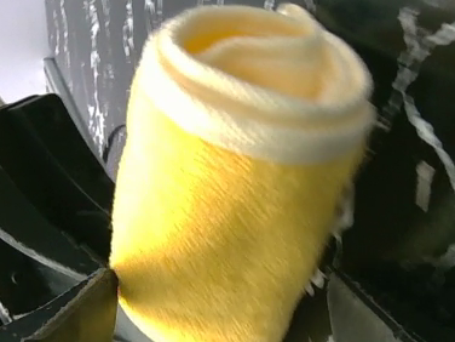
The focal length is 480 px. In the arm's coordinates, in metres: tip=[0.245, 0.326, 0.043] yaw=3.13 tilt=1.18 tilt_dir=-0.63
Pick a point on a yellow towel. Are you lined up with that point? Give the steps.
Yellow towel: pixel (251, 113)
Going straight down, the gripper lands at: (311, 260)
Offset right in the picture ≈ 0.037 m, ignoring height (the point only appears left of the landing spot because of the viewpoint)
Offset up in the picture ≈ 0.054 m
Picture right, in the arm's axes = (cos(yaw), sin(yaw)) = (cos(3.13), sin(3.13)) = (-1.000, 0.012)
Picture up, in the arm's axes = (-sin(yaw), cos(yaw)) = (-0.012, -1.000)
Move = offset right × picture right + offset up × picture up = 0.037 × (-1.000, 0.012) + 0.054 × (-0.012, -1.000) = (-0.038, -0.054) m
Target = tip + move = (0.245, 0.326) + (-0.038, -0.054) = (0.207, 0.272) m
Length of the move = √((-0.038)² + (-0.054)²) = 0.066 m
Lined up (within 0.02 m)? 0.066 ≥ 0.02, so no
